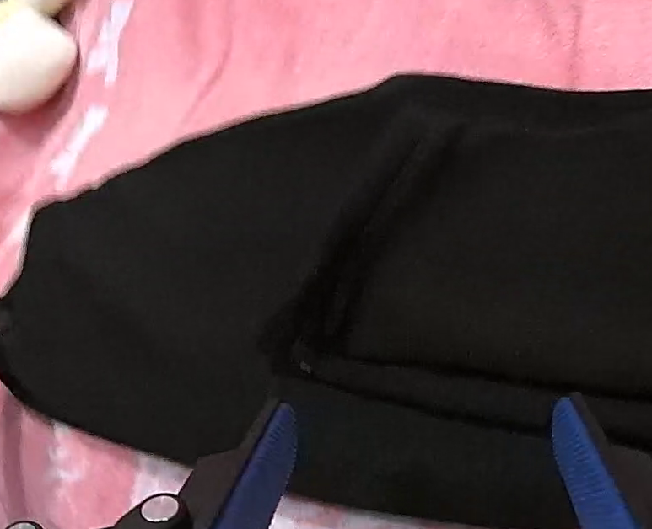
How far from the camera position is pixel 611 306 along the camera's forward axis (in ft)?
0.485

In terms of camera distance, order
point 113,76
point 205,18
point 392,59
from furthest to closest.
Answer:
point 113,76, point 205,18, point 392,59

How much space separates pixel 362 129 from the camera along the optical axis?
0.867ft

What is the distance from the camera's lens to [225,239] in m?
0.270

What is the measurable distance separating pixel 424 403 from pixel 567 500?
0.056 meters

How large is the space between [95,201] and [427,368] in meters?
0.307

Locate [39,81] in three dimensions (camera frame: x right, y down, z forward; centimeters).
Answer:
(-41.6, -25.2, 62.6)

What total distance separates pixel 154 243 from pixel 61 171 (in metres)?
0.390

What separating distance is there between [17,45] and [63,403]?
0.612m

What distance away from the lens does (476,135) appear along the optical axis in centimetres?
21.6

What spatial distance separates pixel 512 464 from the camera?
13.8 cm

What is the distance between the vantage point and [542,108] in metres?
0.217

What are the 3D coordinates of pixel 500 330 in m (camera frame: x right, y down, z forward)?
(0.057, 0.022, 0.164)

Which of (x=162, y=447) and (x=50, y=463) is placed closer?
(x=162, y=447)

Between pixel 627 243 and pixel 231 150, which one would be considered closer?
pixel 627 243

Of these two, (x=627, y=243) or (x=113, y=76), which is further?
(x=113, y=76)

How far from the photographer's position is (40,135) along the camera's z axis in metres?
0.660

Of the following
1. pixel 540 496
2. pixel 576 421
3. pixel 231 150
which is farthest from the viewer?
pixel 231 150

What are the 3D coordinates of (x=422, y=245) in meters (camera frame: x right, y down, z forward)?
(0.037, -0.007, 0.198)

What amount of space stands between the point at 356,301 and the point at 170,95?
0.401 metres

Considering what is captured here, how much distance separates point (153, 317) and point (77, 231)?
6.09 inches

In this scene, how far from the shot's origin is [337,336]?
0.187 metres

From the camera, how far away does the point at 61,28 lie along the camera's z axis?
66.5 centimetres
